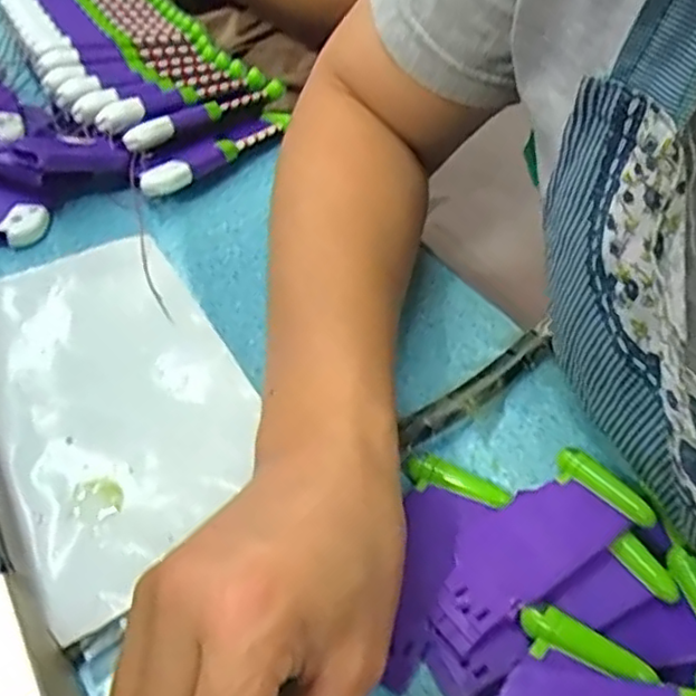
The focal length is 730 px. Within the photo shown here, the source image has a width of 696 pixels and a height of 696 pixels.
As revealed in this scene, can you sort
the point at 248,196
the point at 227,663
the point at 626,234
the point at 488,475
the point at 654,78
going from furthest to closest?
the point at 248,196 > the point at 488,475 > the point at 626,234 > the point at 654,78 > the point at 227,663

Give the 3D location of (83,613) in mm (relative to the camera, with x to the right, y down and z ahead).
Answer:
(-94, 94, 258)

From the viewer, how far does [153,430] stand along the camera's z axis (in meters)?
0.322

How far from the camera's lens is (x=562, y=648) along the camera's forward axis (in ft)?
0.773

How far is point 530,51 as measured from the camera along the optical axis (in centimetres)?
27.2

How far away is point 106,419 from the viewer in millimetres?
328

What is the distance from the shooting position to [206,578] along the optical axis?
0.634 ft

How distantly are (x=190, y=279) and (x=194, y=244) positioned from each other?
0.104 ft

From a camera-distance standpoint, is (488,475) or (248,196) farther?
(248,196)

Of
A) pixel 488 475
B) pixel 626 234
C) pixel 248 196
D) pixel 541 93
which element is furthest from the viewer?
pixel 248 196

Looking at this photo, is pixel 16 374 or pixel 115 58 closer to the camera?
pixel 16 374

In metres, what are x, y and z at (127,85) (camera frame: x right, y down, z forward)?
(-0.143, -0.171, 0.470)

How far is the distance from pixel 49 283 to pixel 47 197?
0.208ft

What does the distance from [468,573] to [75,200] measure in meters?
0.322

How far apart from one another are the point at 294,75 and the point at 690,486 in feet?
2.433

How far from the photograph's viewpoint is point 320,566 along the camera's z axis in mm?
199

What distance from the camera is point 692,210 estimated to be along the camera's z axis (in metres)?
0.218

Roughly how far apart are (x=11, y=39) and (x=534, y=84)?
0.436 metres

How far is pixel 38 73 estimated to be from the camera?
0.480m

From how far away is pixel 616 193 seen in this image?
24.2cm

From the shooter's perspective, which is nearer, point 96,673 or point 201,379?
point 96,673

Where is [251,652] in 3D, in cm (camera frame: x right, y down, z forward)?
(-2.4, 7.6, 18.2)

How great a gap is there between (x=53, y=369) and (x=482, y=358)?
8.11 inches
